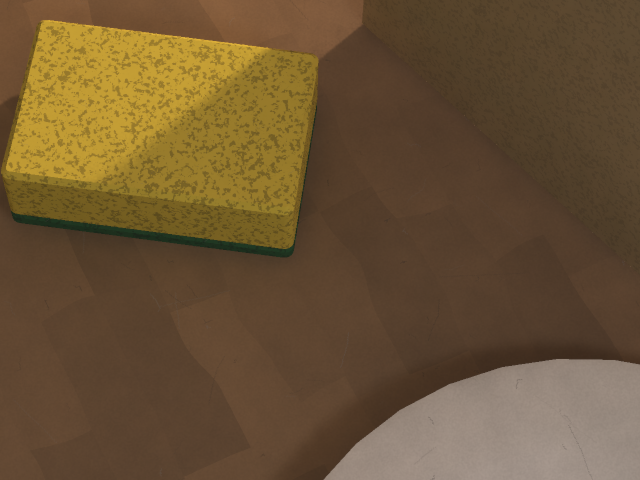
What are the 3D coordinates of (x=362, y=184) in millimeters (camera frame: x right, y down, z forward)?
(16, -21, 727)

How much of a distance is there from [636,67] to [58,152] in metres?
0.21

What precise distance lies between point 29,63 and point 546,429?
22.8 centimetres

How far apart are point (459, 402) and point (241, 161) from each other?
11.5cm

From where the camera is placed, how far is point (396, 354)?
2.280 feet

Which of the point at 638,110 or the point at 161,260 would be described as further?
the point at 161,260

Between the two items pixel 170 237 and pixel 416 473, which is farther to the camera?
pixel 170 237

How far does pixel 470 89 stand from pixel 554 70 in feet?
0.21

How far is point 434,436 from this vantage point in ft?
2.17

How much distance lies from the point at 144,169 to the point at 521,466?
167mm

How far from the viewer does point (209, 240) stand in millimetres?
708

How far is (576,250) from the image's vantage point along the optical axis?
71.6cm

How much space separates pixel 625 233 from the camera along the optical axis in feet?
2.29

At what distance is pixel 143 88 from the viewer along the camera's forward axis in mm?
703

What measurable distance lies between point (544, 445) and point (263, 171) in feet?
0.45

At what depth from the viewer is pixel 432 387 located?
68.9 centimetres

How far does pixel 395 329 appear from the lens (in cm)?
69.9

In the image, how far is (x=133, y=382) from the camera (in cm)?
68.8

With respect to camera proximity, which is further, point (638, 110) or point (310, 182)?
point (310, 182)

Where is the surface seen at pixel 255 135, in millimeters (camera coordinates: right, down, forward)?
(-23, -37, 694)

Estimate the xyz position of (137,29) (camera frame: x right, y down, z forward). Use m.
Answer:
(-0.071, -0.082, 0.757)
